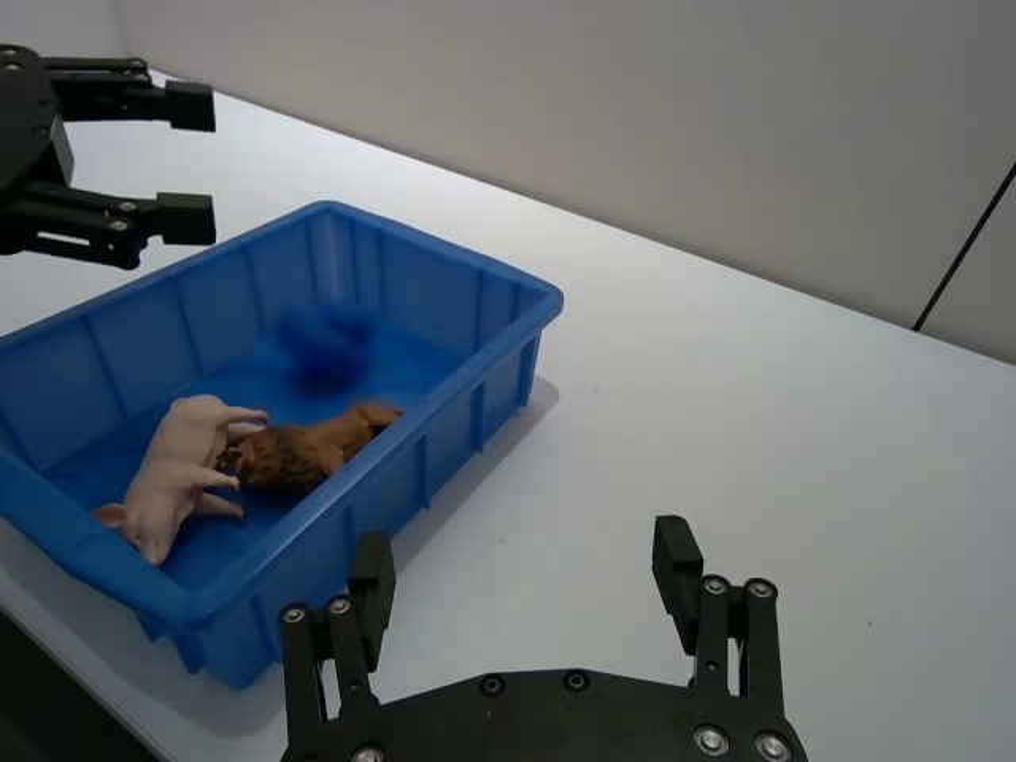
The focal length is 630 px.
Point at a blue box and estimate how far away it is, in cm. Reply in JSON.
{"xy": [92, 373], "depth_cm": 30.2}
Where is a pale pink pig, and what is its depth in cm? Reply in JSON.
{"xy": [199, 427], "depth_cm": 29.2}
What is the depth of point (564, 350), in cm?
42.3
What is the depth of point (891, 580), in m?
0.305
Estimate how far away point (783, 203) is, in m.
0.492
